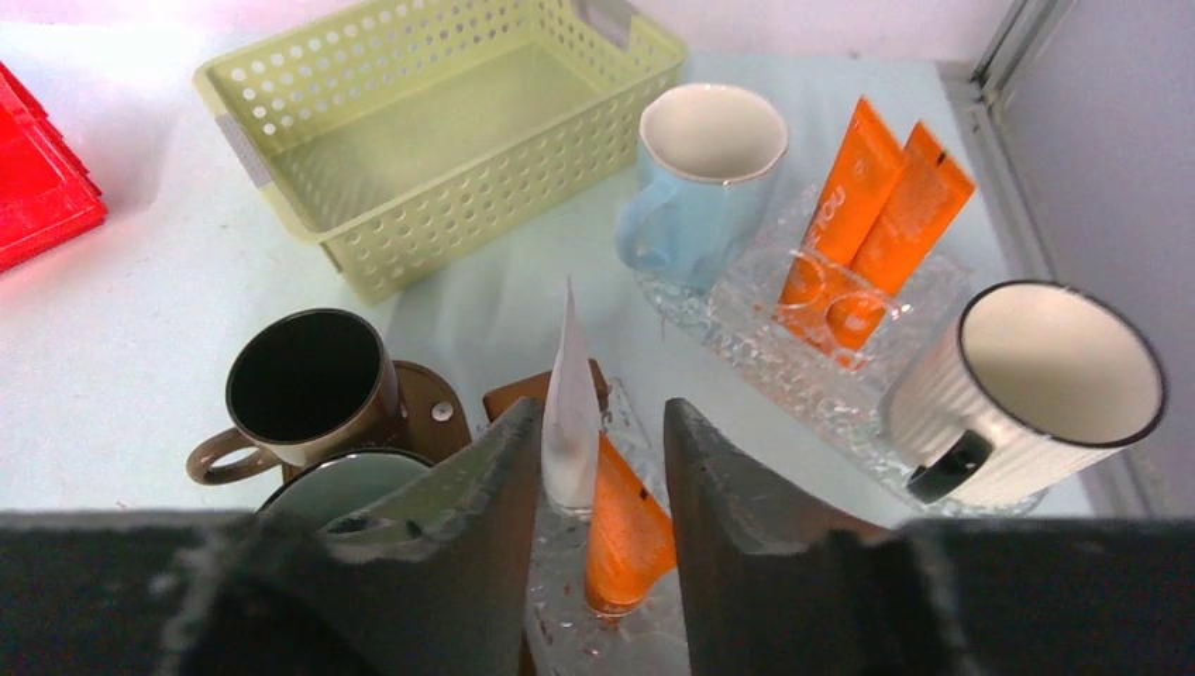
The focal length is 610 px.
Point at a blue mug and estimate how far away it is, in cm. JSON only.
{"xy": [710, 126], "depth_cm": 36.3}
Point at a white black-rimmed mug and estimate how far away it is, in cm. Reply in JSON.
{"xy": [1030, 395], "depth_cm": 31.3}
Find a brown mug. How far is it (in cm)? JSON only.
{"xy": [313, 393], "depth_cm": 29.5}
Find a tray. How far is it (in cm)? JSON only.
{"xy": [424, 116], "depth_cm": 51.4}
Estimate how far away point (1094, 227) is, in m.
0.454
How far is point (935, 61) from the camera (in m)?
0.578
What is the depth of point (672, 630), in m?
0.262
